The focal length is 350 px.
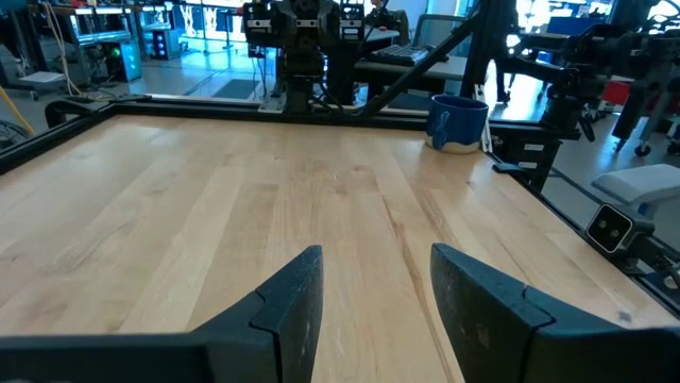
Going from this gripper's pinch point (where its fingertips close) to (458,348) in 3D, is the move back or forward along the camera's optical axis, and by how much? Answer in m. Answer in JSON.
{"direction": "back", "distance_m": 0.022}

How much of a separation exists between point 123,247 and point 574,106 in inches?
32.78

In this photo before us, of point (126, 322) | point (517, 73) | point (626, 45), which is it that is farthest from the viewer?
point (517, 73)

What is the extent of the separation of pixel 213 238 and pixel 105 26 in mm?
4533

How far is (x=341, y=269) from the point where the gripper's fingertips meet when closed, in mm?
218

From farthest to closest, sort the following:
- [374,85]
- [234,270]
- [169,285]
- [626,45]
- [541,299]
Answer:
[374,85], [626,45], [234,270], [169,285], [541,299]

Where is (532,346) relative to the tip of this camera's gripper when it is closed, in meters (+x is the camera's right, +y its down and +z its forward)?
(0.022, 0.007, -0.051)

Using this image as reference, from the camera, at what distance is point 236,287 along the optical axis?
0.953ft

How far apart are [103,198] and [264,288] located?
16.56 inches

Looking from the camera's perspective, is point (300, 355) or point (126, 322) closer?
point (300, 355)

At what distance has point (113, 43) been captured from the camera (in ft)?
11.535

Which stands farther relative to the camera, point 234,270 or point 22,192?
point 22,192

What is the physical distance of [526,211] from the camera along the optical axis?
1.494 feet

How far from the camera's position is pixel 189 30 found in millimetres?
4374

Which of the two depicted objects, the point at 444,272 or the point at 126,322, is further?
the point at 126,322

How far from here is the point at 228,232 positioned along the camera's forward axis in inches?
14.25

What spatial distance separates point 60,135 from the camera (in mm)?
537

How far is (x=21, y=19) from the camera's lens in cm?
334.9

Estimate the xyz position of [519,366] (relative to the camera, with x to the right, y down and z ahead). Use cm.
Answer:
(3.2, 3.1, 6.2)

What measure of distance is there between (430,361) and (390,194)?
0.259 metres

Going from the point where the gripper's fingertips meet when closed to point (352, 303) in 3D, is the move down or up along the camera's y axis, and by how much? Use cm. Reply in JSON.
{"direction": "down", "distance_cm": 7.0}

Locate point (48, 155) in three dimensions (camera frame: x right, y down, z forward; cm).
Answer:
(-42.6, -5.7, 49.2)

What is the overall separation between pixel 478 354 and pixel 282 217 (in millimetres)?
334

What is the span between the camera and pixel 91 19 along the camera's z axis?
353.8 cm

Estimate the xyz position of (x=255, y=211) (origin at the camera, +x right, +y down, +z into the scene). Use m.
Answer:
(-0.102, 0.018, 0.403)

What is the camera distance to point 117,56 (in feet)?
11.633

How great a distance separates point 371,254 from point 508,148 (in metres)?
0.544
